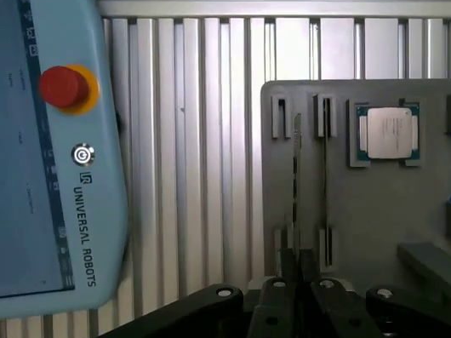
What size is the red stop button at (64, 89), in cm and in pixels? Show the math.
Real size ≈ 2.9 cm
Edges: (64, 66), (64, 107)
Size in the image = 107 − 66 = 41 px
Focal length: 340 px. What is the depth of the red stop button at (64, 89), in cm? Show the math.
Distance from the camera = focal length × real size ÷ size in the image = 340 × 2.9 ÷ 41 = 24.0 cm
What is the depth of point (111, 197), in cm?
26.2
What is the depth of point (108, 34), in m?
0.29
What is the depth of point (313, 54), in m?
0.30
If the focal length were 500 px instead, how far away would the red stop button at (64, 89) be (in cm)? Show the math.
Distance from the camera = focal length × real size ÷ size in the image = 500 × 2.9 ÷ 41 = 35.4 cm
